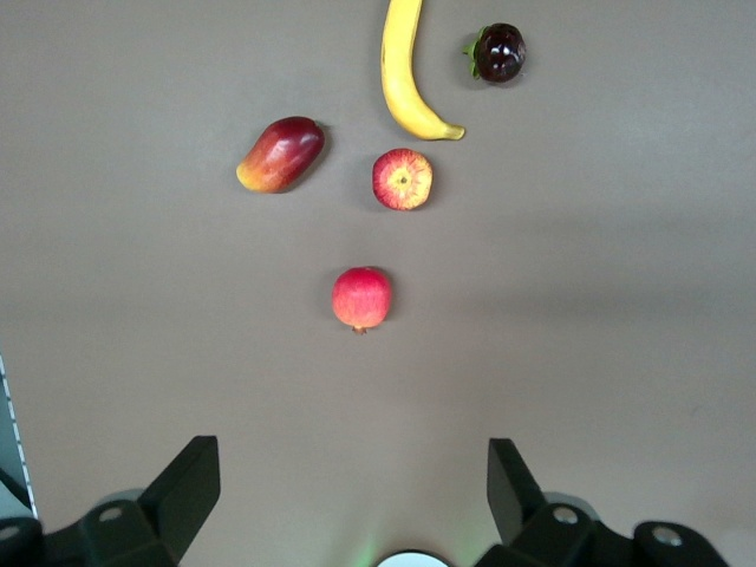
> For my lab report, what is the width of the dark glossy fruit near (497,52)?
6.0 cm.
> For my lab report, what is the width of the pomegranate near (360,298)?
8.1 cm.
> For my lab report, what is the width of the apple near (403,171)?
6.9 cm.
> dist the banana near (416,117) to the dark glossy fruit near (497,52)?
11.1 cm.
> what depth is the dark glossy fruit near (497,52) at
49.9 cm.
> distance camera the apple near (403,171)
52.8 cm.
